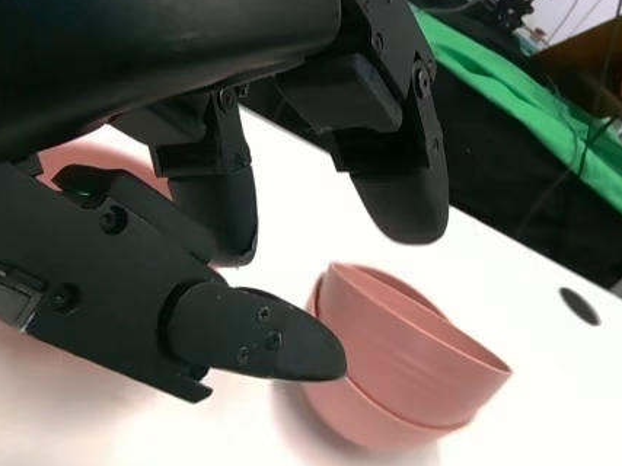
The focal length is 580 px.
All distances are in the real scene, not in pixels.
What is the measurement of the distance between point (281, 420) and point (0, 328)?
0.146 metres

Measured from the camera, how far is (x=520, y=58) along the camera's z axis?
3.866 feet

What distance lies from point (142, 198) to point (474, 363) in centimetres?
21.5

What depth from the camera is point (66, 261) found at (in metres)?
0.090

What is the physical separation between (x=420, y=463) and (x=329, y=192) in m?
0.264

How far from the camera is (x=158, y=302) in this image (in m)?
0.104

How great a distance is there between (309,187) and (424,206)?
1.278 feet

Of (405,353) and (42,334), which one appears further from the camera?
(405,353)

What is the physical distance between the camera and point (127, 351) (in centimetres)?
10.0

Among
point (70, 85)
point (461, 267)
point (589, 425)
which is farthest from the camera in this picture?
point (461, 267)

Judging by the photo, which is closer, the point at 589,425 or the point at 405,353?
the point at 405,353

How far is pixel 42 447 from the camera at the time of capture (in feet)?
0.816

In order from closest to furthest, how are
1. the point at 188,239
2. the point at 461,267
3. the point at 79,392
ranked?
the point at 188,239 → the point at 79,392 → the point at 461,267

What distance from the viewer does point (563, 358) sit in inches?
21.67

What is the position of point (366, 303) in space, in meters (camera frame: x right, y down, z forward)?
(0.027, 0.034, 0.286)

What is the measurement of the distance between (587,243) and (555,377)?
0.608 m

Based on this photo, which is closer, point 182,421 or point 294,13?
point 294,13

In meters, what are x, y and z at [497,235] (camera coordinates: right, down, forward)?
(0.228, 0.003, 0.696)

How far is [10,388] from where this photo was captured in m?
0.259

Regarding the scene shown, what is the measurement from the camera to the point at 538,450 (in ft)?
1.380

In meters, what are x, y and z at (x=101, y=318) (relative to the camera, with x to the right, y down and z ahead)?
(-0.033, 0.013, 0.095)

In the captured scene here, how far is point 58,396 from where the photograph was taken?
10.53 inches
